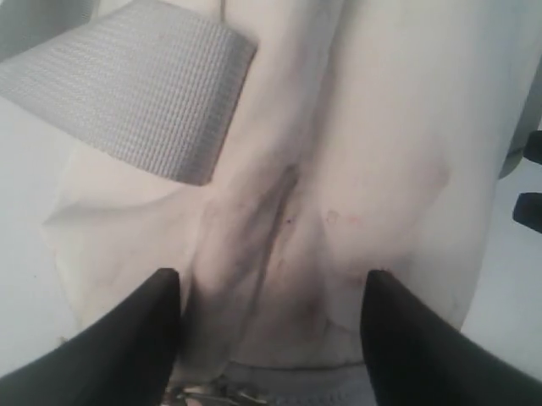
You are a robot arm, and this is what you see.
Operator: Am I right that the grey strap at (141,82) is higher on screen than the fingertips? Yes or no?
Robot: Yes
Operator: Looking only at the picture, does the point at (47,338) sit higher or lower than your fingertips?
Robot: Lower
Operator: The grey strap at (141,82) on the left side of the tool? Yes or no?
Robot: Yes
